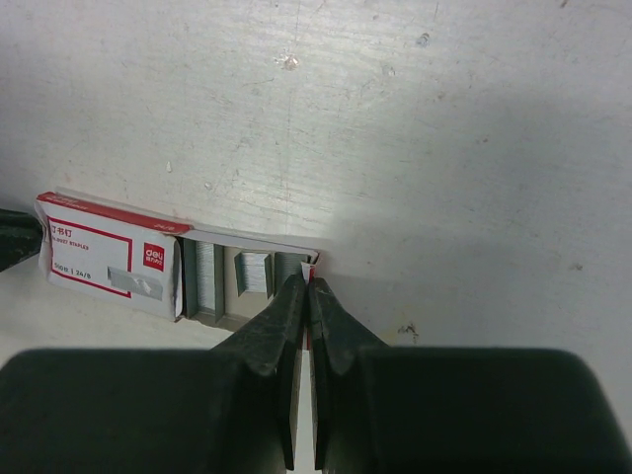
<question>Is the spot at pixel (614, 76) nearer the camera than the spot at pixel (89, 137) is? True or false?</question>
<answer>true</answer>
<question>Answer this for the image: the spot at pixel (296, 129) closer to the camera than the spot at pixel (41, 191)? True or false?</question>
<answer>true</answer>
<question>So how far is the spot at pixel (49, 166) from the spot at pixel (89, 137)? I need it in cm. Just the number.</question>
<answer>2.6</answer>
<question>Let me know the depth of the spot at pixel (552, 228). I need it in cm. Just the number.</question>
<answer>12.5</answer>
